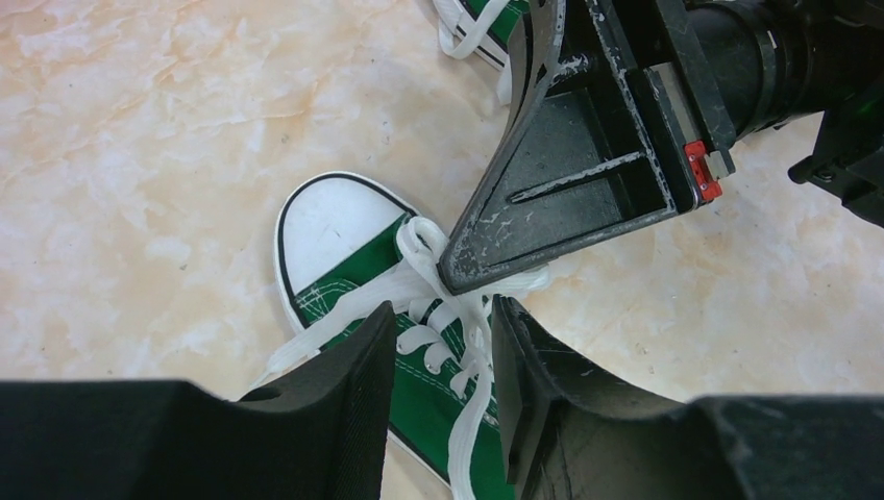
Work out how far left or right the shoe at (358, 245) is from the claw. [cm] Tell me briefly. Something like 4.6 centimetres to the left.
how far is the shoe at (358, 245) in front of gripper along the direction its pointing
[cm] Tell me briefly. About 6.5 centimetres, forward only.
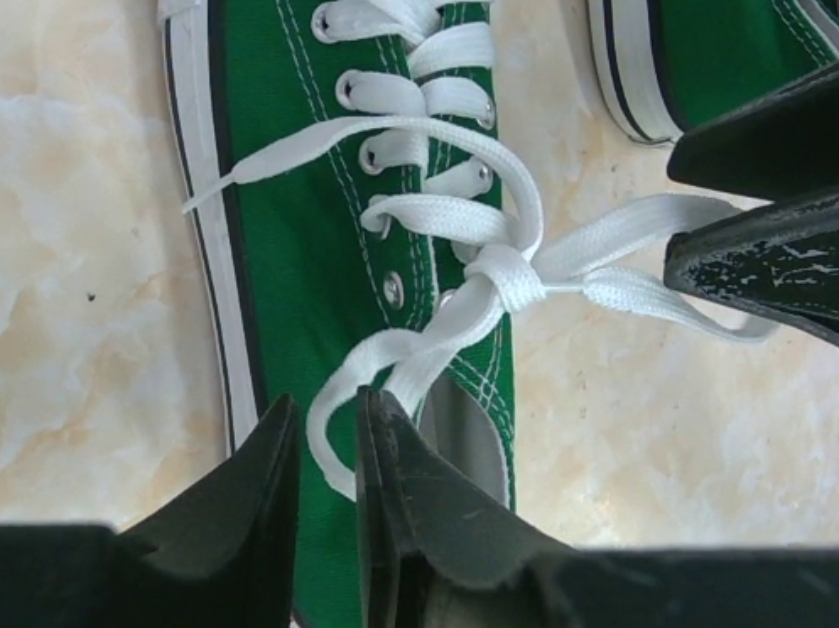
Work out how far left or right the shoe at (714, 26) is from the claw. [cm] Tell me briefly. Something like 12.5 centimetres to the right.
how far is the shoe at (714, 26) in front of gripper along the direction its pointing
[cm] Tell me briefly. About 14.5 centimetres, forward only.
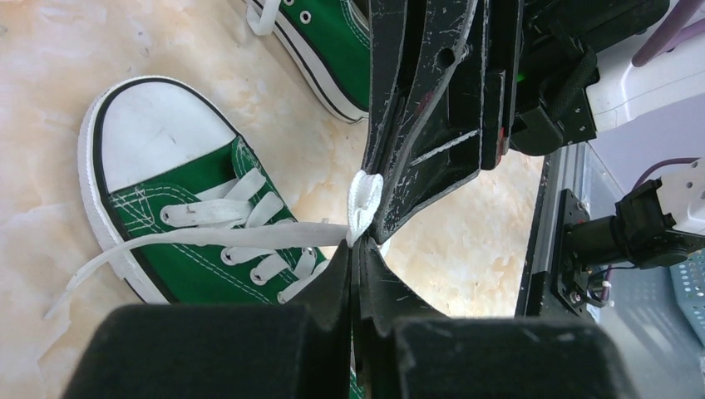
Work out how far left or right the shoe at (319, 27) is from the claw. [cm] Tell me briefly. Something like 3.0 centimetres to the left.
how far is the green sneaker at (177, 187) in front of gripper along the direction its pointing
[cm] Tell me briefly. About 3.5 centimetres, forward only.
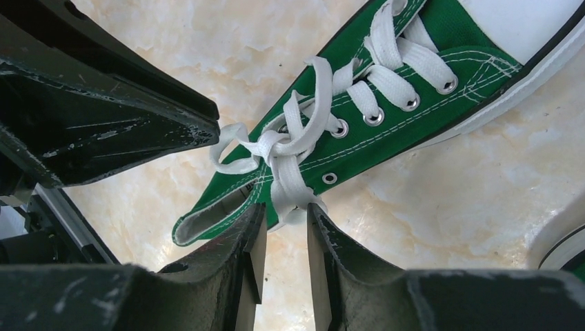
Work out how far left or right the shoe at (390, 93) is from the claw. [cm] Tell me briefly. Something like 4.8 centimetres to the right.
how far is the shoe at (390, 93) in front of gripper along the direction its pointing
[cm] Tell me briefly. About 3.2 centimetres, forward only.
